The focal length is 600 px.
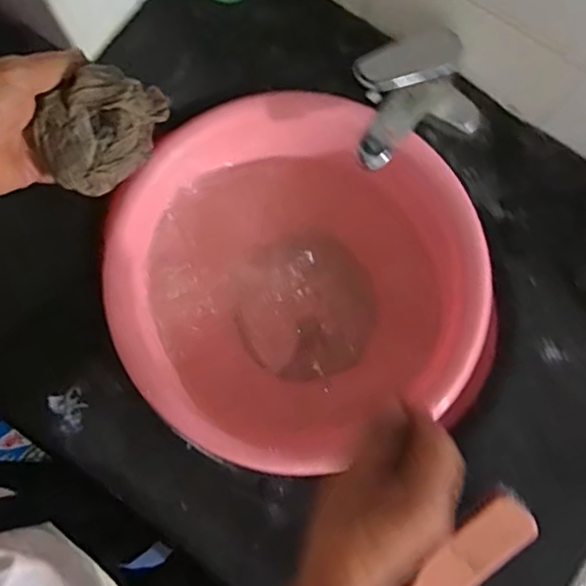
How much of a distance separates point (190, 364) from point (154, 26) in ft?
1.13

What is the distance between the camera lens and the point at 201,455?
1.716 feet

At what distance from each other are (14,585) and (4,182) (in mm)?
257

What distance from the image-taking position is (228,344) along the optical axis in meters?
0.60

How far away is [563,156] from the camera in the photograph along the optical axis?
58.4 cm

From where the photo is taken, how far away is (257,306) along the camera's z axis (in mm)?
609

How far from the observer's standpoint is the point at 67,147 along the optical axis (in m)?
0.42

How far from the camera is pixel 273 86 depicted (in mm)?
587

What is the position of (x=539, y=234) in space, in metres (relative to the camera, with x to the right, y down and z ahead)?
(0.238, -0.057, 0.576)

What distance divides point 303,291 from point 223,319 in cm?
8.6

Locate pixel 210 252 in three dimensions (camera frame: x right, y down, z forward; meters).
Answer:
(-0.084, -0.041, 0.603)

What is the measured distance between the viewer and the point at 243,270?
1.990ft

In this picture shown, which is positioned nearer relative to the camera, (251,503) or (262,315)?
(251,503)

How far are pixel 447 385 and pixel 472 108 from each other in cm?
26.4

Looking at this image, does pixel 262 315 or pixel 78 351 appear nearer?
pixel 78 351

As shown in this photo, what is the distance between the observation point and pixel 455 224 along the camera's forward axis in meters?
0.57

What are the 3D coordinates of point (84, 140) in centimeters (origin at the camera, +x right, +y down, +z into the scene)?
(-14.8, -10.8, 42.0)

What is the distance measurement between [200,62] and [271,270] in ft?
0.73

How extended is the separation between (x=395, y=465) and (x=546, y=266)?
28.7 centimetres

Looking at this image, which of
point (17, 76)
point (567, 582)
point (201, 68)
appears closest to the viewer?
point (17, 76)

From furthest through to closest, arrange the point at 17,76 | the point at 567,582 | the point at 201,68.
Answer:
the point at 201,68 > the point at 567,582 > the point at 17,76

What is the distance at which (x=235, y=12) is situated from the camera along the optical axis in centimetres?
60.3

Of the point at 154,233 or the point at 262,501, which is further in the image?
the point at 154,233
